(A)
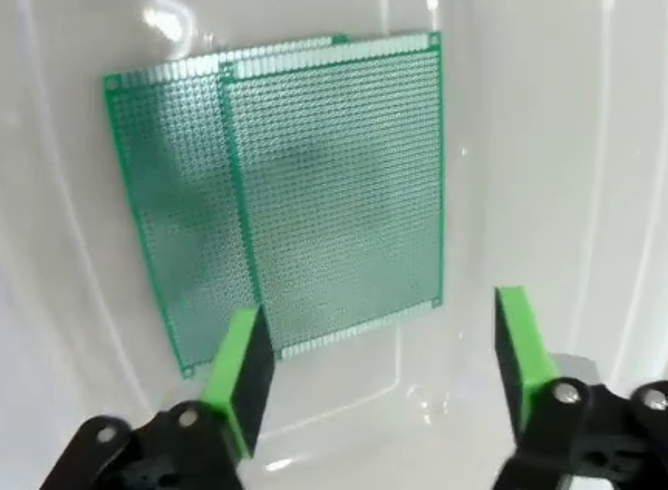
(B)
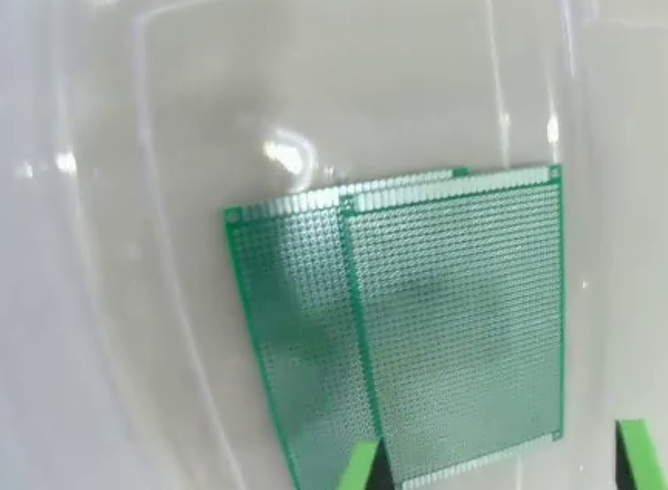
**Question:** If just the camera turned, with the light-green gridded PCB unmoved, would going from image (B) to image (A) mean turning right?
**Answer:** yes

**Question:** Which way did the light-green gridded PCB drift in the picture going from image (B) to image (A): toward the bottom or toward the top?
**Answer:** toward the top

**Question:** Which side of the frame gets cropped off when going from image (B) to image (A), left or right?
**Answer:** left

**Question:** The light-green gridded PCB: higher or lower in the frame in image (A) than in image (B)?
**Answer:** higher

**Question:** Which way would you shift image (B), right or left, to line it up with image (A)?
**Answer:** left

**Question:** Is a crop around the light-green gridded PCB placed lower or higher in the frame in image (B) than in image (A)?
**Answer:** lower

